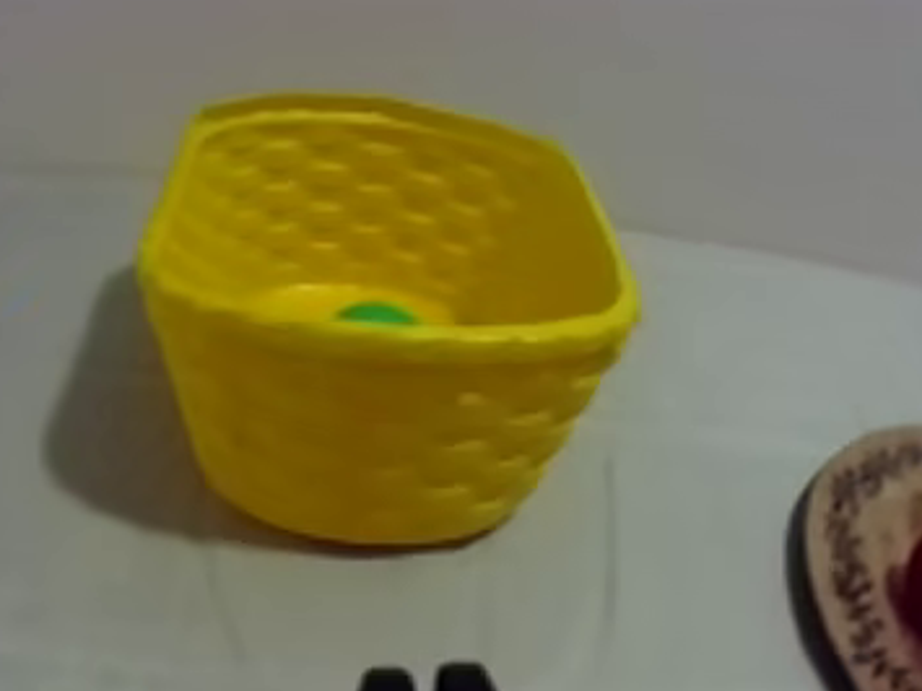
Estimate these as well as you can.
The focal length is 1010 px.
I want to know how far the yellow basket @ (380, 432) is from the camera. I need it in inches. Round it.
14 inches.
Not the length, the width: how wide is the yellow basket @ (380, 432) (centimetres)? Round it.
It measures about 17 centimetres.
